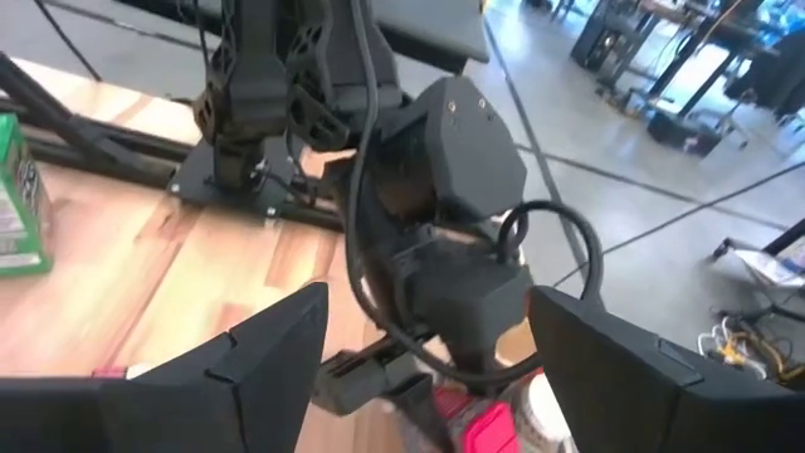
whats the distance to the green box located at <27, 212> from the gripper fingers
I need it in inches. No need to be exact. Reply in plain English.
Measured from the fingertips, the green box located at <27, 212> is 15 inches away.
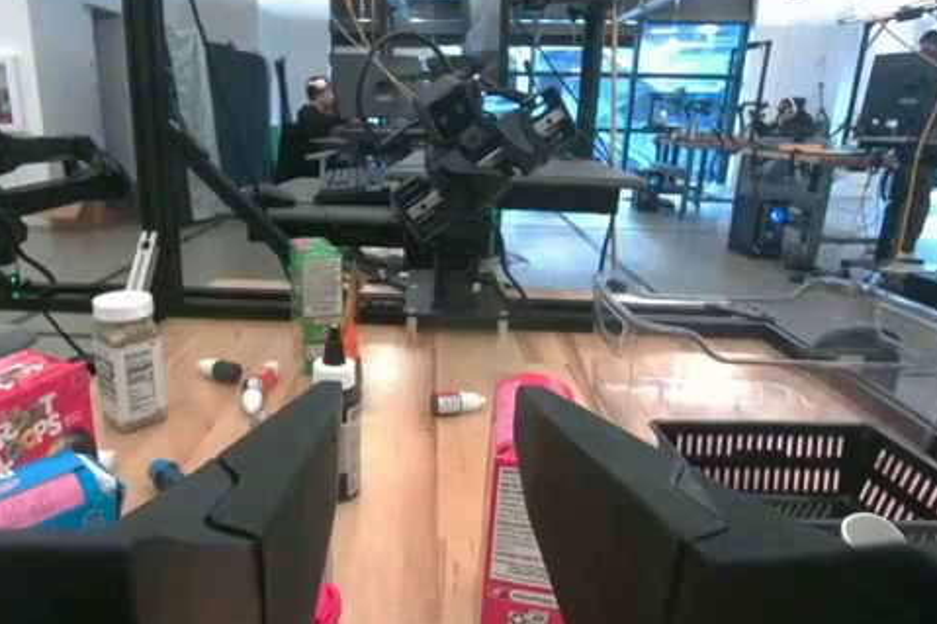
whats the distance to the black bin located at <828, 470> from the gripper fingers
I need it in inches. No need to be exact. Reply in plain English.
Measured from the fingertips, the black bin located at <828, 470> is 18 inches away.
